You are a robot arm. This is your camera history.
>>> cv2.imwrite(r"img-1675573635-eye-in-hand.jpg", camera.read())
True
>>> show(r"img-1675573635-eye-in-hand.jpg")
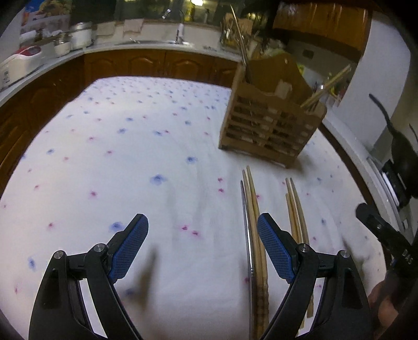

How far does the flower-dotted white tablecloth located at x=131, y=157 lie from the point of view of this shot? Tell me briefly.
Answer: Looks like 21.0cm.
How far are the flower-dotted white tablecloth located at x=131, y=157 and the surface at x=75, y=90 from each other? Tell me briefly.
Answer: 124.8cm
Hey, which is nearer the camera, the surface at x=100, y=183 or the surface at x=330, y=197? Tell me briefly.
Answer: The surface at x=100, y=183, I think.
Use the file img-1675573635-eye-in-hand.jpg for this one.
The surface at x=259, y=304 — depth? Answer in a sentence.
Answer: The depth is 11.6cm.
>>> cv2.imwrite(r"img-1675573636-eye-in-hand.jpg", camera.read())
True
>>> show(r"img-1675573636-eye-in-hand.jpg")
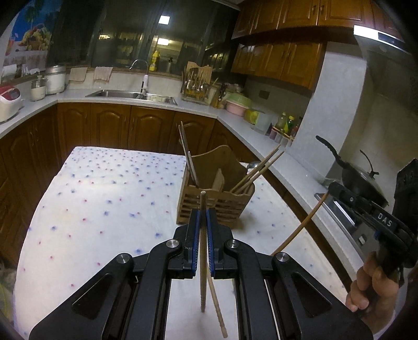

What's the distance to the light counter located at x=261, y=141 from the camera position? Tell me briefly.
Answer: Roughly 97.8cm from the viewpoint.
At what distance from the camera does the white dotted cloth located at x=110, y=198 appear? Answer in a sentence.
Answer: It's roughly 35.1cm from the lens.
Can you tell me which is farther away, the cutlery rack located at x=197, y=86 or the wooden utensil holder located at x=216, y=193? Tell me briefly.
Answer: The cutlery rack, I'd say.
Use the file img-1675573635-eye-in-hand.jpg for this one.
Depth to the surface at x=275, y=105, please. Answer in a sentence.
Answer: I'd estimate 19.1cm.
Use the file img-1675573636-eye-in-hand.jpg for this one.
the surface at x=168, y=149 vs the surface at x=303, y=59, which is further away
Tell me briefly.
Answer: The surface at x=168, y=149, by depth.
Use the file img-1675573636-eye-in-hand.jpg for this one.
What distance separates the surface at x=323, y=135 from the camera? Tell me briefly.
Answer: Estimated at 70.1cm.
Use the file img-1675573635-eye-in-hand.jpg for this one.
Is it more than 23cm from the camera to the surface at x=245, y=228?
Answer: No
